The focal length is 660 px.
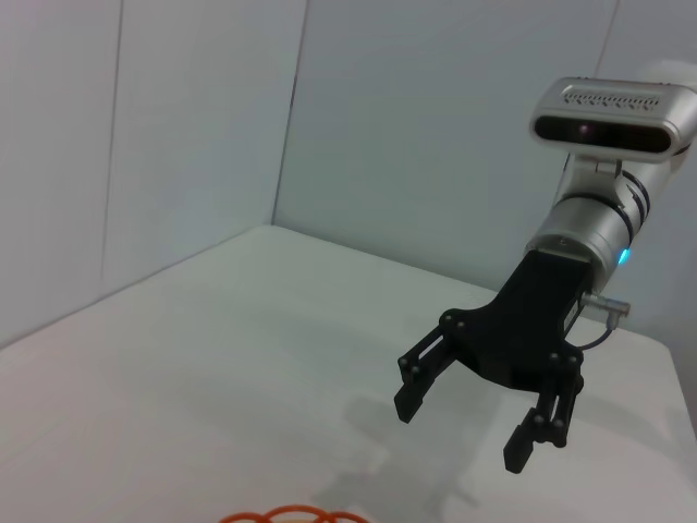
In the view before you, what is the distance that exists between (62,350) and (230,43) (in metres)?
0.369

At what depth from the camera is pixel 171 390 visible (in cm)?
55.3

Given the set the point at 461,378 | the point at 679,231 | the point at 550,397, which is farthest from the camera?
the point at 679,231

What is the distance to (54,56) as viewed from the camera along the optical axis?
0.497m

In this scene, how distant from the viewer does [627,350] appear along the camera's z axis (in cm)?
84.4

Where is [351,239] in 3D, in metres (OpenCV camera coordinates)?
(0.015, -0.038, 0.986)

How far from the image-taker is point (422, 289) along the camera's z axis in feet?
2.937

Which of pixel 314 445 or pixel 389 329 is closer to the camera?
pixel 314 445

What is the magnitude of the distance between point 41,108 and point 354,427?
351mm

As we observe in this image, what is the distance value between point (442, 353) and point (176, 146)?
0.399 metres

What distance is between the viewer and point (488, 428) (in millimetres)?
600

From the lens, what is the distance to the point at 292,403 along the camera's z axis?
0.572 meters

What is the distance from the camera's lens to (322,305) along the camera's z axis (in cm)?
77.7

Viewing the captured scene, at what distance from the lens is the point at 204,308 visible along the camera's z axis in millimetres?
703

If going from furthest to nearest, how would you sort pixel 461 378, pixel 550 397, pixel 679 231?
pixel 679 231 > pixel 461 378 > pixel 550 397

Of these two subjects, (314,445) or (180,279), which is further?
(180,279)

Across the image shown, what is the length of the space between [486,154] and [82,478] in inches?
25.33

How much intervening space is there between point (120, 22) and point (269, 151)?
1.223 ft

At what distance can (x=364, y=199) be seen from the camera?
3.150 feet

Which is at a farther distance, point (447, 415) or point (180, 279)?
point (180, 279)

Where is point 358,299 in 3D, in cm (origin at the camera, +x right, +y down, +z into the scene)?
(2.2, 4.3, 81.8)

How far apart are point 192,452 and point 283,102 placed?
55.3cm

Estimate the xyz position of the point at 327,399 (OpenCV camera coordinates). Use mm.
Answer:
(-12, 120, 590)
